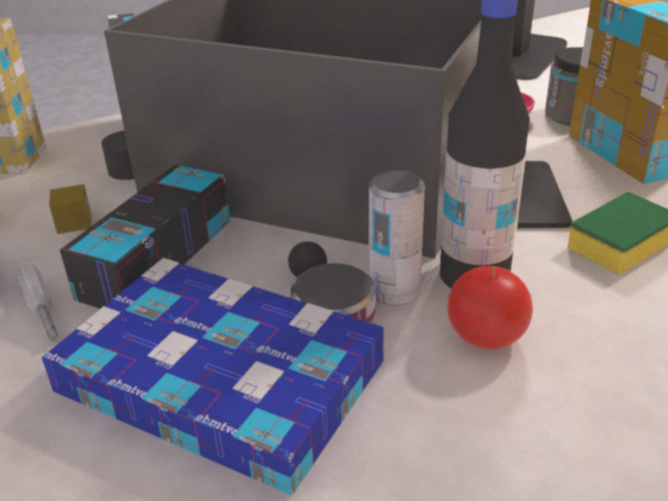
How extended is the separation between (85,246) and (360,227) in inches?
11.77

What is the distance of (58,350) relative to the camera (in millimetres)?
656

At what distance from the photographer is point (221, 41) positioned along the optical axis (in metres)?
1.067

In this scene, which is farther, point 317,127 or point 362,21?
point 362,21

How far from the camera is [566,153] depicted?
1.029 metres

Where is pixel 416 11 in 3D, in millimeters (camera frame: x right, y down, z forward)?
(111, -322, 988)

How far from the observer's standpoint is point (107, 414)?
0.648 meters

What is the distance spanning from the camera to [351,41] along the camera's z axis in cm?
104.9

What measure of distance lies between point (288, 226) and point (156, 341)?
0.891ft

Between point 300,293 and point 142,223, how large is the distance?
0.635ft

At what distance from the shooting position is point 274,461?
560mm

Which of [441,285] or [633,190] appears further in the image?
[633,190]

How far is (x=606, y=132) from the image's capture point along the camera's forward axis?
0.992 metres

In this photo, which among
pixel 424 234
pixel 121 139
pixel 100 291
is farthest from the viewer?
pixel 121 139

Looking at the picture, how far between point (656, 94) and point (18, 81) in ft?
2.724

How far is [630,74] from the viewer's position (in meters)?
0.924

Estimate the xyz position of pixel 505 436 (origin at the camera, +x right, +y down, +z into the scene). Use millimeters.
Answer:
(142, 155, 615)
